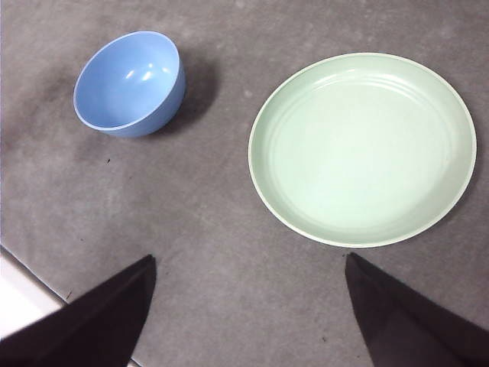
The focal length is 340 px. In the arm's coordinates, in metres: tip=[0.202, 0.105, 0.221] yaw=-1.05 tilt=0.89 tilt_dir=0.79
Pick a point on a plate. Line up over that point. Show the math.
Plate: at (364, 149)
Going straight down, the gripper lands at: (323, 320)
Gap right in the image ≈ 0.055 m
Gap up in the image ≈ 0.153 m
Image right, in the arm's axes = (cos(yaw), sin(yaw)) = (cos(-1.05), sin(-1.05)) = (0.498, -0.867)
Image up, in the arm's axes = (-sin(yaw), cos(yaw)) = (0.867, 0.498)
Move = gap right * image right + gap up * image up = 0.055 * (0.498, -0.867) + 0.153 * (0.867, 0.498) = (0.160, 0.029) m
New position = tip + move = (0.202, 0.105) + (0.160, 0.029) = (0.362, 0.134) m
Length of the move = sqrt(0.160^2 + 0.029^2) = 0.163 m
Lined up to begin with (within 0.02 m)? 0.163 >= 0.02, so no
